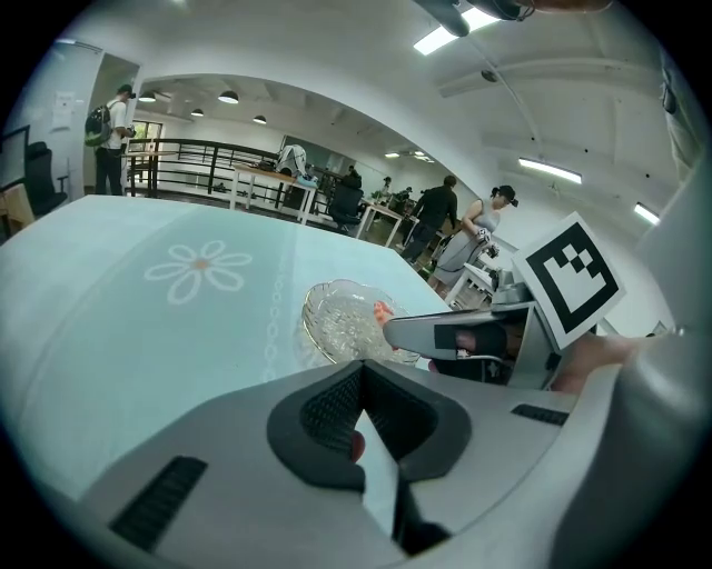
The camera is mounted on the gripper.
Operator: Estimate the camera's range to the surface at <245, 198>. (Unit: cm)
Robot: Along the camera's viewing axis, the surface at <245, 198> is 232.3 centimeters out.
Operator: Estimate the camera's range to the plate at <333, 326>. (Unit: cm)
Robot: Along the camera's viewing axis, the plate at <333, 326> is 20.8 centimeters out.
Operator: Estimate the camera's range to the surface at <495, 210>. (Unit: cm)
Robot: Along the camera's viewing axis, the surface at <495, 210> is 141.0 centimeters out.
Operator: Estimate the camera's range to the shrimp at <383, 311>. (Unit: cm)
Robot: Along the camera's viewing axis, the shrimp at <383, 311> is 17.7 centimeters out.
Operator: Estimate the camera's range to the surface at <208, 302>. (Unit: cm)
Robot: Along the camera's viewing axis, the surface at <208, 302> is 15.8 centimeters out.
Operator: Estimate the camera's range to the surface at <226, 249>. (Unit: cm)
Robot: Along the camera's viewing axis, the surface at <226, 249> is 24.6 centimeters out.
